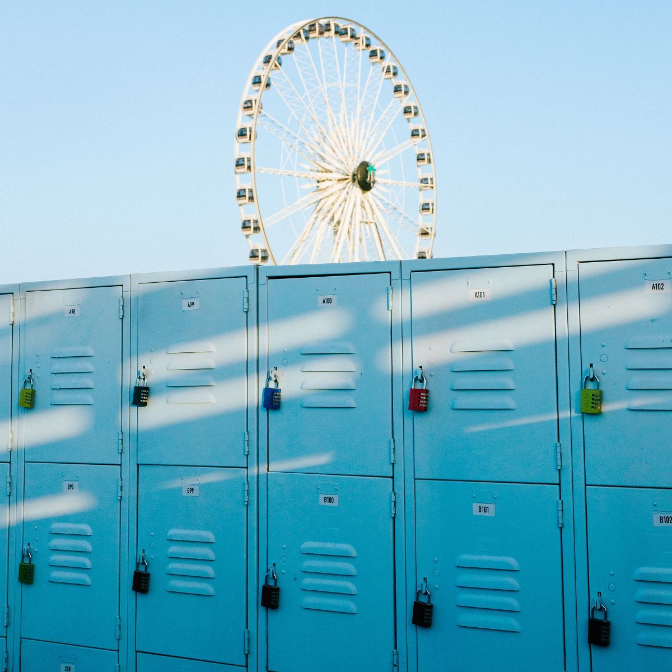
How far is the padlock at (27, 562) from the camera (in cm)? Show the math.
Edge pixels: (27, 544), (25, 584)
Physical span ≈ 23.2 cm
Span in pixels = √((27 − 25)² + (584 − 544)²) = 40 px
Focal length ≈ 670 px
Depth = focal length × physical span / span in pixels = 670 × 23.2 / 40 = 388.6 cm
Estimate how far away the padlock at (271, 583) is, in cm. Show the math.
Edge pixels: (274, 563), (271, 609)
Physical span ≈ 23.2 cm
Span in pixels = √((274 − 271)² + (609 − 563)²) = 46 px
Depth = focal length × physical span / span in pixels = 670 × 23.2 / 46 = 337.9 cm
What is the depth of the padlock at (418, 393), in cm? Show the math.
Edge pixels: (421, 365), (417, 411)
Physical span ≈ 22.1 cm
Span in pixels = √((421 − 417)² + (411 − 365)²) = 46 px
Depth = focal length × physical span / span in pixels = 670 × 22.1 / 46 = 321.9 cm
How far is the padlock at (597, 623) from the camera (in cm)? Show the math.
Edge pixels: (600, 591), (598, 646)
Physical span ≈ 23.9 cm
Span in pixels = √((600 − 598)² + (646 − 591)²) = 55 px
Depth = focal length × physical span / span in pixels = 670 × 23.9 / 55 = 291.1 cm
